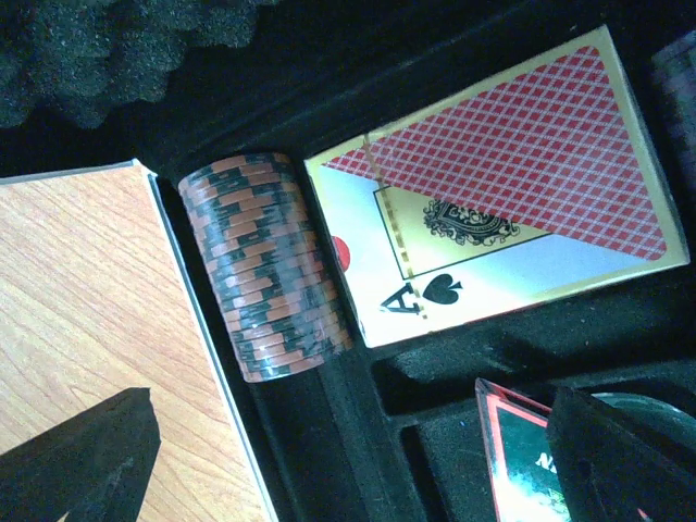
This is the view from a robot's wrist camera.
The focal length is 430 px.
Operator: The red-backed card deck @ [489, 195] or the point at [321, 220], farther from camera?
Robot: point at [321, 220]
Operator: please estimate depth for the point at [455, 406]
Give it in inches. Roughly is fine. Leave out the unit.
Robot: 5
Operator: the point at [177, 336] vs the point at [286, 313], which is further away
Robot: point at [177, 336]
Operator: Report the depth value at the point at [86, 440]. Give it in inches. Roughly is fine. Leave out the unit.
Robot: 3
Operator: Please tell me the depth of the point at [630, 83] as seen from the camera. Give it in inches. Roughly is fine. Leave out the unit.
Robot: 4
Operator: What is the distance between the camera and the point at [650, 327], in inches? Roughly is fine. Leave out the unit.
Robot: 5
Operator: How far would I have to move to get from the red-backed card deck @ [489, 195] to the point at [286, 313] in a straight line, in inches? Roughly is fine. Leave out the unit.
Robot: 3
